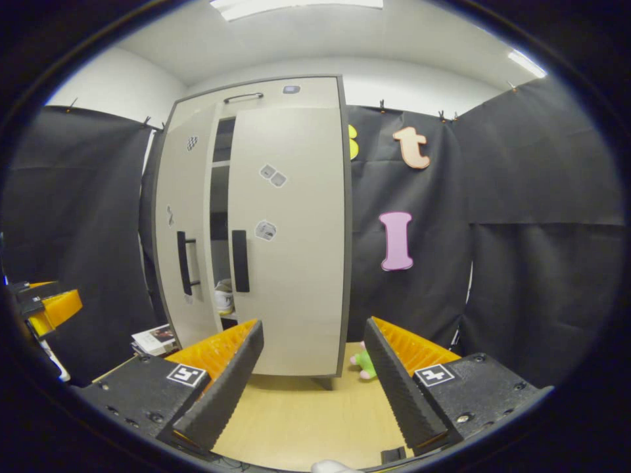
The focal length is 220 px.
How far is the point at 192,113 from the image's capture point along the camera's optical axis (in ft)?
1.482

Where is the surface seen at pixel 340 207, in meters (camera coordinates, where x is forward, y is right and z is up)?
(0.451, 0.054, 0.072)

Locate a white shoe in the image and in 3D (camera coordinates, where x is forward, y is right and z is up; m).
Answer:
(224, 297), at (0.506, -0.244, -0.184)

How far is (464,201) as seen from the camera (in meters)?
0.962

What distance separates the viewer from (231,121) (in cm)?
48.0

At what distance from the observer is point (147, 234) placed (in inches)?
37.68

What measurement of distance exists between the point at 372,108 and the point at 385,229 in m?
0.841

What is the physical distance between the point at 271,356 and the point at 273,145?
588 millimetres

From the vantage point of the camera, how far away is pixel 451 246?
3.204ft

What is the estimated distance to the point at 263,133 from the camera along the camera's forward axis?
42.2 centimetres

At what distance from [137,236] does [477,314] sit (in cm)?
203.4

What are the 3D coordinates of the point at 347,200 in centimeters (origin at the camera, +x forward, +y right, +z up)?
(45.4, 7.0, 9.1)

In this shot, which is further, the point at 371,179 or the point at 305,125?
the point at 371,179

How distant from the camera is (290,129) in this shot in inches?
16.84

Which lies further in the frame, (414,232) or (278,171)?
(414,232)

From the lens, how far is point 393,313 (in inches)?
39.80

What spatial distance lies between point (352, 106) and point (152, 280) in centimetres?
170.0
